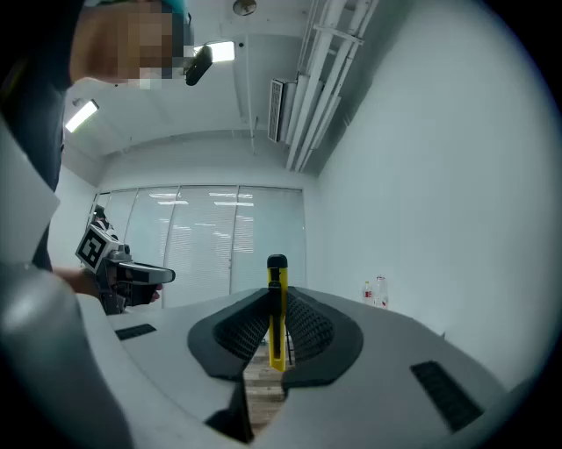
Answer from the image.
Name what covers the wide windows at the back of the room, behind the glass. Blinds
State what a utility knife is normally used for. It is normally used for cutting things like cardboard, tape and packaging.
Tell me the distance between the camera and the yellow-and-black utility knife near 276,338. 0.09 m or so.
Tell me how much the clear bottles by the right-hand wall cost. I can't tell their price from the photo.
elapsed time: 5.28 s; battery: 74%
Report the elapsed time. 5.28 s
